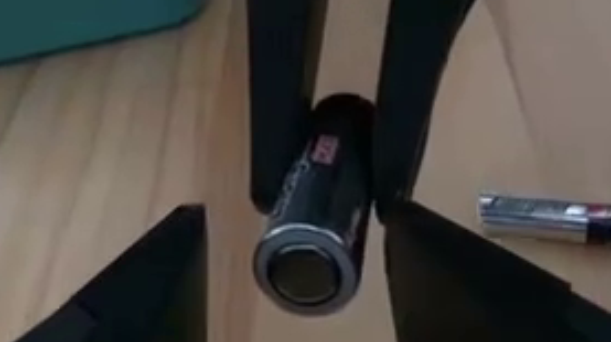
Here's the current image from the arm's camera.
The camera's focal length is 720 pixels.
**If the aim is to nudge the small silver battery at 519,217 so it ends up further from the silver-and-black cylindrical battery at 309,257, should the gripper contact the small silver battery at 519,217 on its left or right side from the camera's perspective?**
left

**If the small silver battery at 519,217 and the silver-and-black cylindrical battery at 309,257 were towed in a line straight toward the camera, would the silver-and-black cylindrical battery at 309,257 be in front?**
yes

